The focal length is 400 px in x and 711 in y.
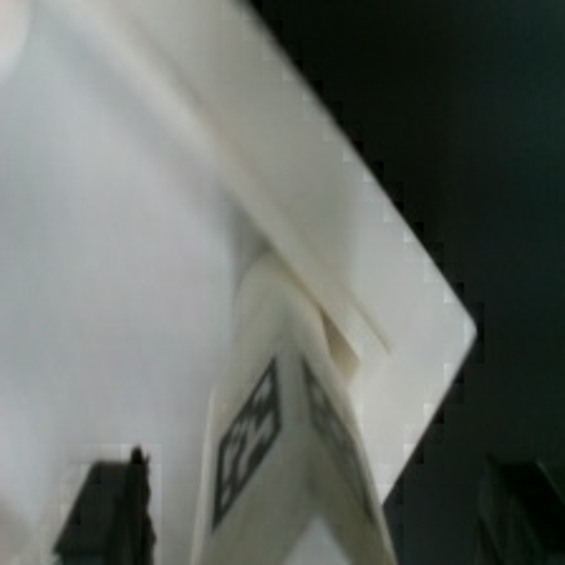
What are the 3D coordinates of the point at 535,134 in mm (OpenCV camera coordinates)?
(93, -30, 149)

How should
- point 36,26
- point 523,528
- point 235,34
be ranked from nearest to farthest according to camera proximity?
1. point 523,528
2. point 235,34
3. point 36,26

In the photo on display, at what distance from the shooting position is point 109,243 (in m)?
0.14

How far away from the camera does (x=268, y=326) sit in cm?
11.3

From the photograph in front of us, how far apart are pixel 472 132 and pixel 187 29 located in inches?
4.08

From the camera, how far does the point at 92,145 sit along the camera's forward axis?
137 mm

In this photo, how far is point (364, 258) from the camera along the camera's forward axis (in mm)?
123

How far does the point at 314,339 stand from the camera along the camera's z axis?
115mm

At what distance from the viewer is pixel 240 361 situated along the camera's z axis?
115 mm

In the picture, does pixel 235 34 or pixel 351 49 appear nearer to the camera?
pixel 235 34

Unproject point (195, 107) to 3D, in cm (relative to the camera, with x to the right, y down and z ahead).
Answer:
(-2.5, -2.7, 11.1)

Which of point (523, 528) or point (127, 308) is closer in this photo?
point (523, 528)

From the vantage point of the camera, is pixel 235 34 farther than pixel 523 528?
Yes

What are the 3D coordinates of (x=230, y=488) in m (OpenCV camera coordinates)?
(-0.012, 0.025, 0.085)

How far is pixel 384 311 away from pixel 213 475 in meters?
0.06

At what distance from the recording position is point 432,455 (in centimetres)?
17.2

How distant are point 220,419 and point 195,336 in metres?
0.05

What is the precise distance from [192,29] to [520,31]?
0.12 metres

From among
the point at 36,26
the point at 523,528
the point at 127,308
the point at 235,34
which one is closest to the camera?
the point at 523,528

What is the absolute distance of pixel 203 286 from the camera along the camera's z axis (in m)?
0.15

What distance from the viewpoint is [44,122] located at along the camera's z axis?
0.440 ft

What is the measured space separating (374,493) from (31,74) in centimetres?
12.9

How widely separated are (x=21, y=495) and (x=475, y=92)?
19.5 centimetres
